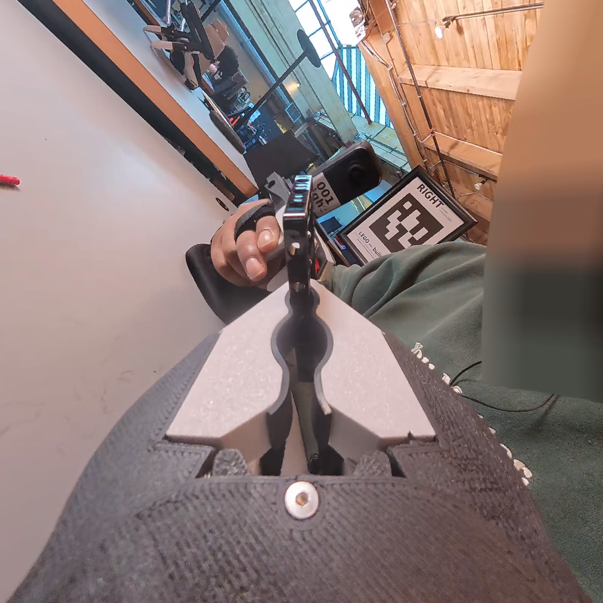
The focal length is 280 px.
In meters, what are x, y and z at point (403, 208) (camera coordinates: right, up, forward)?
(0.307, 0.275, 0.845)

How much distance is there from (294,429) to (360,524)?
243 millimetres

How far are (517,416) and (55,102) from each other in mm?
529

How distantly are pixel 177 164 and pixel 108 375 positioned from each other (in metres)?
0.472

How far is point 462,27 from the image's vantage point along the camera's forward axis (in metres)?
3.398

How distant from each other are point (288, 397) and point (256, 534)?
10.38 inches

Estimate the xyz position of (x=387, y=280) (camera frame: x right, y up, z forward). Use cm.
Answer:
(13.0, 2.9, 42.0)

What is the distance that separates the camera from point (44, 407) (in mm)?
127

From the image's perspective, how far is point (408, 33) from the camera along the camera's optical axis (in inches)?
163.37

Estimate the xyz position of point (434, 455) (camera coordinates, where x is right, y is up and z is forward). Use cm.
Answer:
(2.9, -3.4, 6.0)

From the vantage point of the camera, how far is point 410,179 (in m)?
0.846

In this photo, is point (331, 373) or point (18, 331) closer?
point (331, 373)

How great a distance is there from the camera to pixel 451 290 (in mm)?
336

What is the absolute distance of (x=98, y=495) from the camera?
0.054m

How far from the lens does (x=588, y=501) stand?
0.166 m

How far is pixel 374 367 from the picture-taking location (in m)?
0.082

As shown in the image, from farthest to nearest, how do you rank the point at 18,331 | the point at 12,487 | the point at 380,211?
the point at 380,211
the point at 18,331
the point at 12,487

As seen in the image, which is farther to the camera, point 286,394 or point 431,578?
point 286,394

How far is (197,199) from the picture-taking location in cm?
48.0

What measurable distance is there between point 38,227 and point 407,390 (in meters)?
0.240

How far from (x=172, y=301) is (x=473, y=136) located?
555.2cm

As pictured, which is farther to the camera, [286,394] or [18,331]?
[18,331]

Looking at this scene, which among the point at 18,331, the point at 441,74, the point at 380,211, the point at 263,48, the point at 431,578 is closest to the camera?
the point at 431,578
